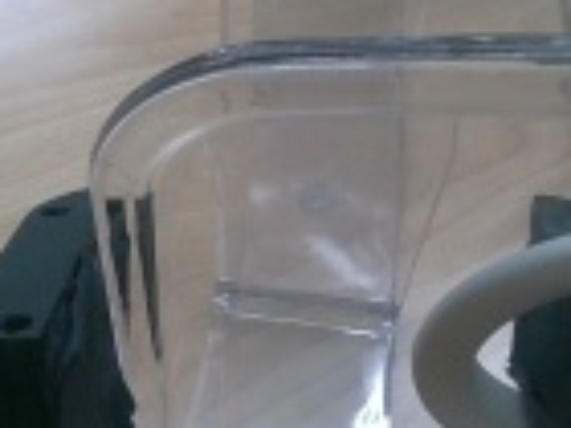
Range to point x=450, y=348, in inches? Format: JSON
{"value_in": 3.9}

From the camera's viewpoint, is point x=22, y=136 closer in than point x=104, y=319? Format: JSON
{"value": false}

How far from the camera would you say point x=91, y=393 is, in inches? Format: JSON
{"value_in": 3.5}

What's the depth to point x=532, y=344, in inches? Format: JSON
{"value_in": 4.3}

